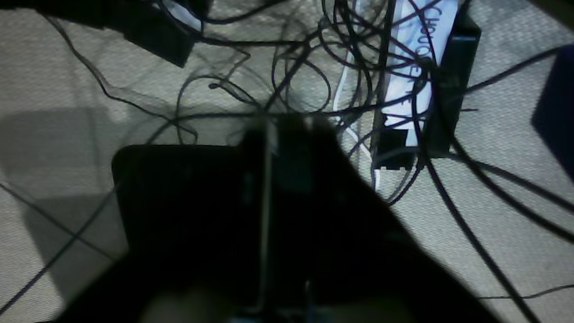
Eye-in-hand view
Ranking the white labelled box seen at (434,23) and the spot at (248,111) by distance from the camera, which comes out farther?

spot at (248,111)

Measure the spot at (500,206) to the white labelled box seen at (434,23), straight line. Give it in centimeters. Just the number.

40.7

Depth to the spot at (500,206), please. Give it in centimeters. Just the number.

84.8

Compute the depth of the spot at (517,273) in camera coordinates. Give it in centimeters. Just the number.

92.9

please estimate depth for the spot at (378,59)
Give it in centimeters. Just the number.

65.9

